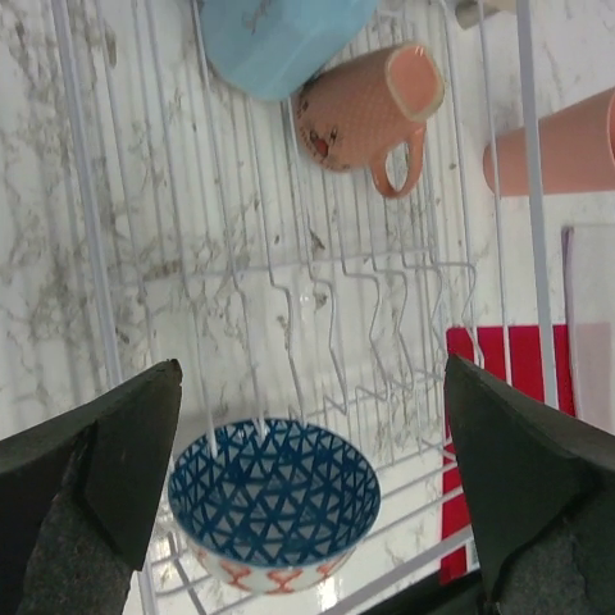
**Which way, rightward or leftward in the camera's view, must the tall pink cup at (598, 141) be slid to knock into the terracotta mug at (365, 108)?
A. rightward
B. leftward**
B

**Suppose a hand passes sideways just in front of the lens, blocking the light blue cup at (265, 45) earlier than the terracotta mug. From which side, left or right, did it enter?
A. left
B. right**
A

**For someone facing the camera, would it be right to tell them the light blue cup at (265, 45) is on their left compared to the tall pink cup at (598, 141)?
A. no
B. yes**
A

